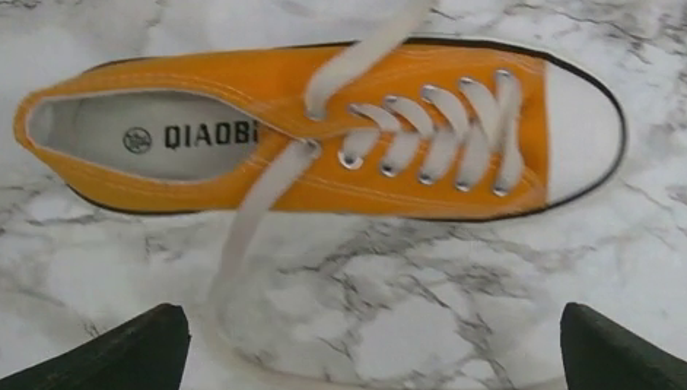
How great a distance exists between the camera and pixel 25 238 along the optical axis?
0.29 meters

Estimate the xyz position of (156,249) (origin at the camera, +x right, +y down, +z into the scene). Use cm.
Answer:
(-8.5, 2.5, 29.9)

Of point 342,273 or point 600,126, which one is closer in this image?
point 600,126

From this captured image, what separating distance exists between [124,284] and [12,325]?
0.170 ft

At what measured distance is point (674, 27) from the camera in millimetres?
320

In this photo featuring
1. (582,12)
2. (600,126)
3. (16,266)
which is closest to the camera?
(600,126)

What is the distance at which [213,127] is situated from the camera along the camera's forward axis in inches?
10.09

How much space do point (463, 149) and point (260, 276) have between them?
0.11 meters

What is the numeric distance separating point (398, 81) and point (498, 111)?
0.04 metres

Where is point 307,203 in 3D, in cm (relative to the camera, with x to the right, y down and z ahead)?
(-1.4, 0.4, 25.2)

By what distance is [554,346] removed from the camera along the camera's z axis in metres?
0.32

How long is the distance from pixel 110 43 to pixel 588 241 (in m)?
0.25

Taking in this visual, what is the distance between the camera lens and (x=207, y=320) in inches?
11.85

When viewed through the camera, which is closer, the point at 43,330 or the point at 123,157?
the point at 123,157

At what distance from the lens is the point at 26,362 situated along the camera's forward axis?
295 mm

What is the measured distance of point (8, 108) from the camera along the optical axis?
0.967 ft

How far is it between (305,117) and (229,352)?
0.12 meters

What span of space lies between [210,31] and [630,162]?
0.22 metres

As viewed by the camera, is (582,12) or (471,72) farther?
(582,12)

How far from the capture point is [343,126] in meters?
0.25

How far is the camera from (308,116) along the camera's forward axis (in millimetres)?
247

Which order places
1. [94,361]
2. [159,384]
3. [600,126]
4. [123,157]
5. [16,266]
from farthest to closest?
[16,266]
[600,126]
[123,157]
[159,384]
[94,361]

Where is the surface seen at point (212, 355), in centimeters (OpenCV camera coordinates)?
(-6.2, 7.6, 30.1)
